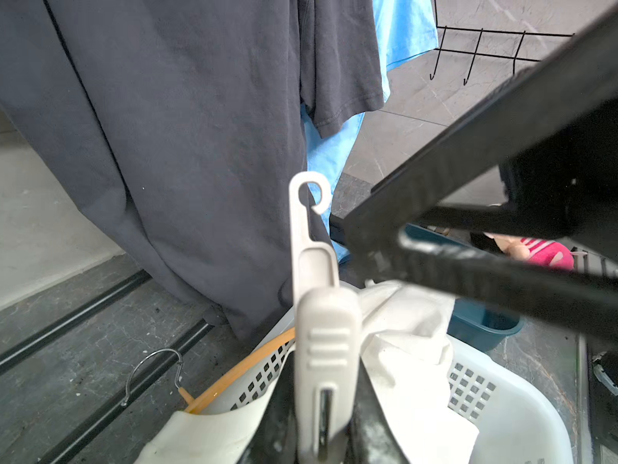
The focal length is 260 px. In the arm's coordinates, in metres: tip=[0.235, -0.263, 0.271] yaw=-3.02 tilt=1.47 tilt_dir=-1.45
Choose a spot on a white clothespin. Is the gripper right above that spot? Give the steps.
White clothespin: pixel (326, 437)
Where the gripper would land: (324, 368)
Error right in the image ≈ 0.000 m
Error up in the image ≈ -0.025 m
Image right, in the arm's axes = (cos(yaw), sin(yaw)) = (cos(-3.02), sin(-3.02)) = (-0.993, -0.121)
Image up, in the arm's axes = (-sin(yaw), cos(yaw)) = (0.121, -0.993)
Move = error right · image right + error up · image up = 0.000 · (-0.993, -0.121) + (-0.025) · (0.121, -0.993) = (-0.003, 0.025) m
New position = tip + move = (0.235, -0.263) + (-0.003, 0.025) = (0.232, -0.238) m
Distance to move = √((-0.003)² + 0.025²) = 0.025 m
Lined up (within 0.02 m)? 0.025 ≥ 0.02, so no
